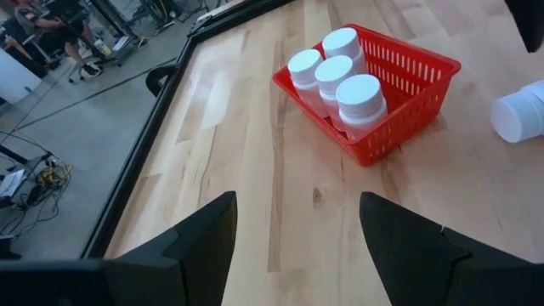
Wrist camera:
**Question:** How far to go forward till I'm level with the red basket at (408, 85)?
**Answer:** Estimated 18.6 centimeters.

**Question:** Identify whether the red basket at (408, 85) is left or right of the gripper in the image.
**Answer:** Pretty sure it's right.

**Question:** Going by the picture from the wrist, should the gripper shift up or shift down to point at the red basket at (408, 85)?
**Answer:** Shift up, then it points at the red basket at (408, 85).

